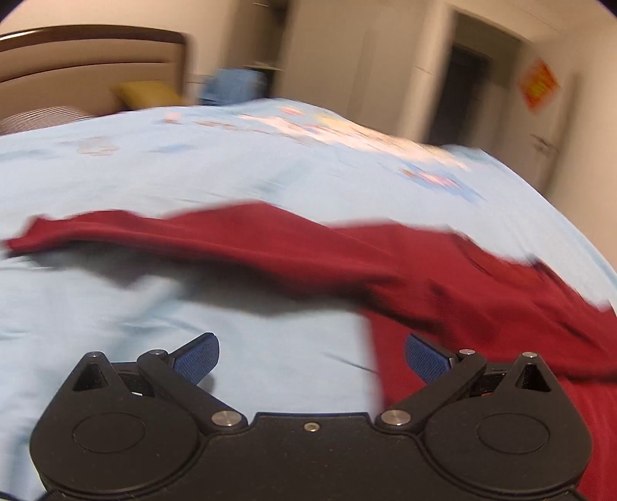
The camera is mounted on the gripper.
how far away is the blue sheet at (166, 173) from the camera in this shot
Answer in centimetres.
Close to 40 centimetres.

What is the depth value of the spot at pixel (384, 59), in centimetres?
Estimated at 217 centimetres.

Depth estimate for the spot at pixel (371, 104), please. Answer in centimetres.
Roughly 243 centimetres.

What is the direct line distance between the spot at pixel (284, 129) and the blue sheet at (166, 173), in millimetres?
Roughly 667 millimetres in a straight line.

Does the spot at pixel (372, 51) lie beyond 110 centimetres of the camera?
yes

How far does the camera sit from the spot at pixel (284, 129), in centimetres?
That's 96 centimetres.

